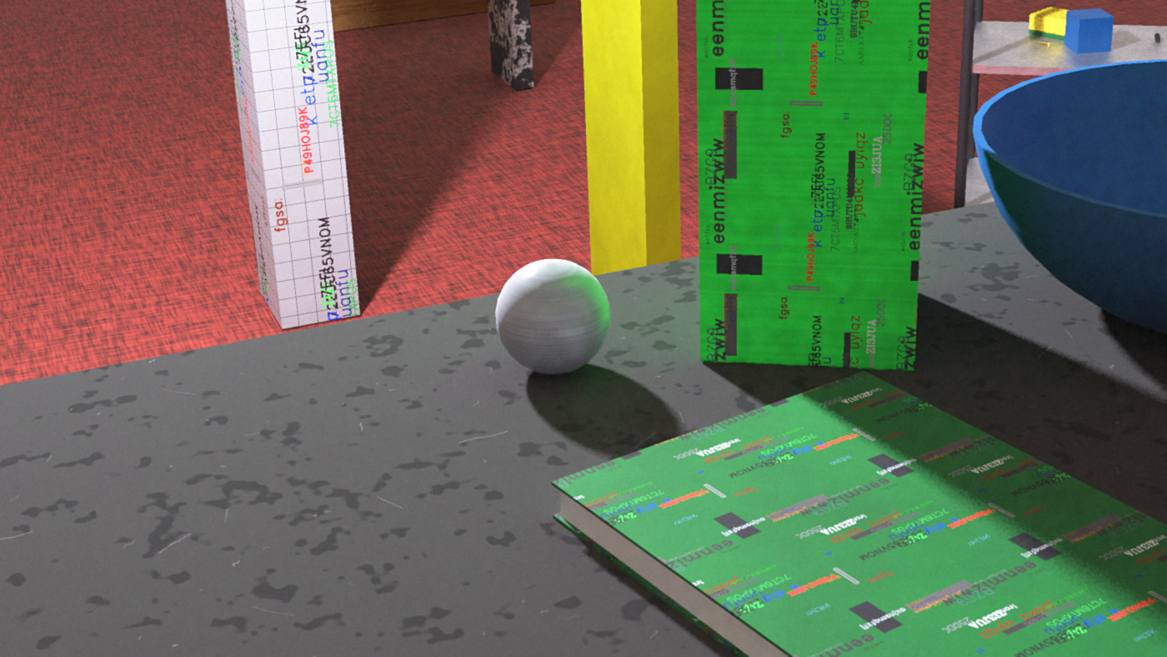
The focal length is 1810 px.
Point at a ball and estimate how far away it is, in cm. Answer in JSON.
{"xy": [553, 316], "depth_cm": 60.6}
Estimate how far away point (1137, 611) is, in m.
0.46
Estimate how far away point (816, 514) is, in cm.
51.2
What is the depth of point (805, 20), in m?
0.58
